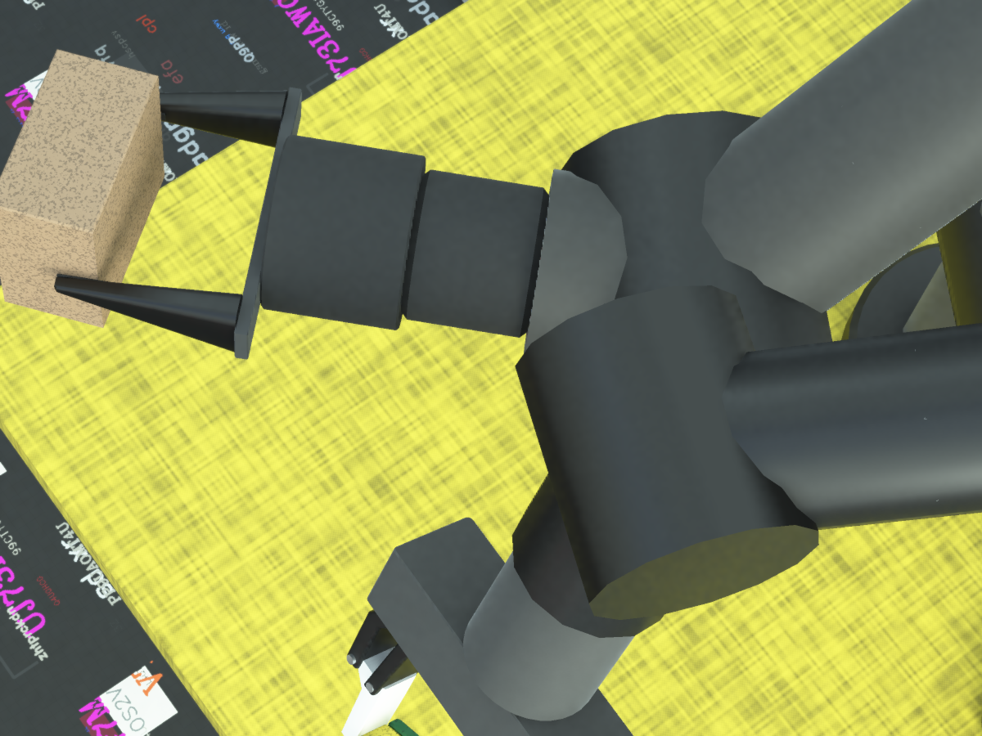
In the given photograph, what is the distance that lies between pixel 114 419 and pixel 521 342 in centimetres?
23.7

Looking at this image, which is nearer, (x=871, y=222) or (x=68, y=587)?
(x=871, y=222)

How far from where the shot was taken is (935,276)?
1.33m

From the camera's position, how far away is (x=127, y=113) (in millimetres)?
1051

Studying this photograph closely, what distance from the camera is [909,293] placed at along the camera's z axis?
141.1 centimetres

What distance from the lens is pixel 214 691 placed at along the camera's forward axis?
4.356 feet

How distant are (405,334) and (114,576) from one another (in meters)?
0.22

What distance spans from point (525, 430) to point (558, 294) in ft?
1.20

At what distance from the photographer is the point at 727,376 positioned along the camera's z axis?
0.84 meters

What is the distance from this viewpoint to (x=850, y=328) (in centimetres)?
140.3

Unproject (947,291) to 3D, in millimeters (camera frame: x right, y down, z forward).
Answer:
(242, -41, 1302)

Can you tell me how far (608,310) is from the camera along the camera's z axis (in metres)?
0.84

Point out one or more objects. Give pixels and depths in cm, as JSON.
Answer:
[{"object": "box", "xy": [79, 183], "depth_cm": 103.2}]

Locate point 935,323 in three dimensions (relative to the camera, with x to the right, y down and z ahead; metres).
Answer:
(0.241, -0.024, 1.331)

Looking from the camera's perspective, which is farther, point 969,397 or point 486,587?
point 486,587

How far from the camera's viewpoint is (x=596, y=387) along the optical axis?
0.84 meters

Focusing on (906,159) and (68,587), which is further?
(68,587)

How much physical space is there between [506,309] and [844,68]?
0.17 metres
